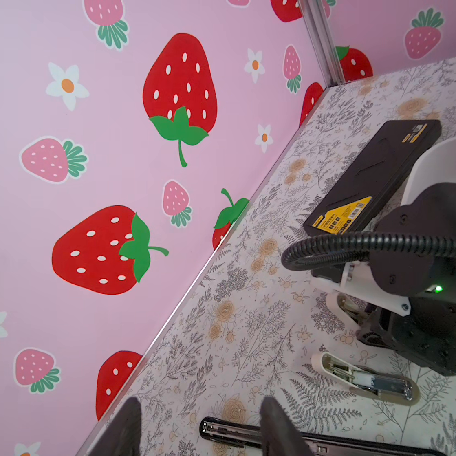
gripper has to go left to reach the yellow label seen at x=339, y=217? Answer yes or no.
no
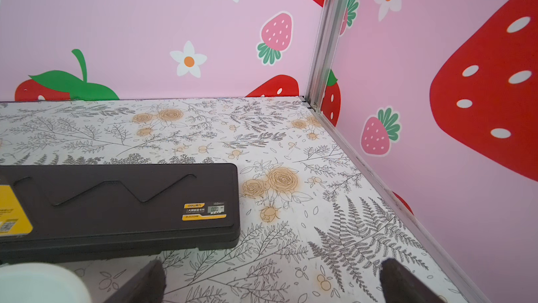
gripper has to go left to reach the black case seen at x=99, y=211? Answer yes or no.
yes
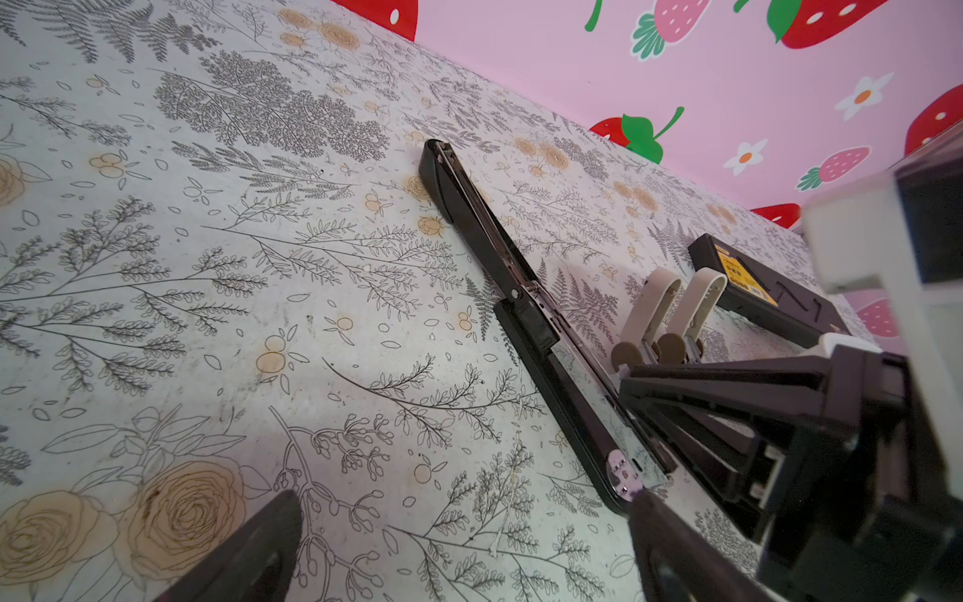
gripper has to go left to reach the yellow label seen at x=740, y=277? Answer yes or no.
no
